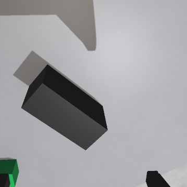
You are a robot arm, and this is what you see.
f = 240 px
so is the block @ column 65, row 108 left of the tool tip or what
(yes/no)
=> Yes
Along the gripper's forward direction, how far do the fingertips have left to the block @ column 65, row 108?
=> Roughly 0.090 m
